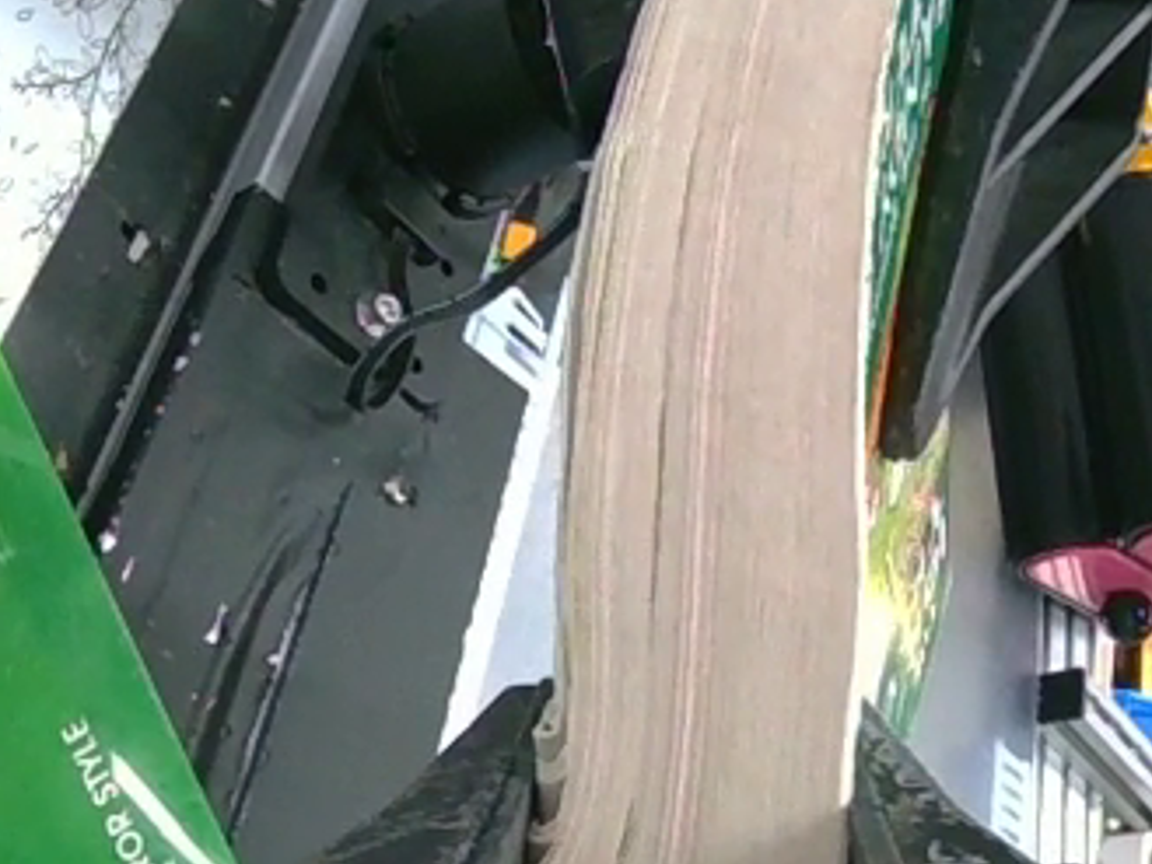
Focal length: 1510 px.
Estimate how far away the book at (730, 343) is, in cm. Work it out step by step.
Real span ≈ 2.7 cm
Endpoints: (571, 333), (882, 353)
Apparent span = √((882 − 571)² + (353 − 333)²) = 312 px
Depth = focal length × real span / apparent span = 1510 × 2.7 / 312 = 13.1 cm
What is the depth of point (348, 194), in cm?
45.8
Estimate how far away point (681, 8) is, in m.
0.139
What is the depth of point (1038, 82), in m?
0.199
